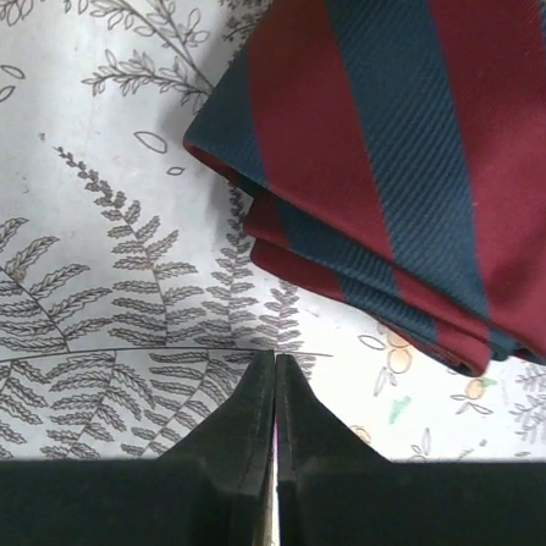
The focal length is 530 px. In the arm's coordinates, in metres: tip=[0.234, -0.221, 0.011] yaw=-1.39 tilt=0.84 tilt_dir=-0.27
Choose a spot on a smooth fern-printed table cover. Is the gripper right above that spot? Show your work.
Smooth fern-printed table cover: pixel (22, 304)
Spot straight below the gripper: (267, 358)
Offset right in the image ≈ -0.064 m
Offset up in the image ≈ 0.020 m
Image right, in the arm's axes = (cos(yaw), sin(yaw)) = (cos(-1.39), sin(-1.39)) = (0.180, -0.984)
Image up, in the arm's axes = (-sin(yaw), cos(yaw)) = (0.984, 0.180)
Move = offset right * image right + offset up * image up = -0.064 * (0.180, -0.984) + 0.020 * (0.984, 0.180) = (0.008, 0.067) m
New position = tip + move = (0.234, -0.221) + (0.008, 0.067) = (0.242, -0.154) m
Distance to move = sqrt(0.008^2 + 0.067^2) = 0.067 m
Lined up (within 0.02 m)? 0.067 >= 0.02, so no
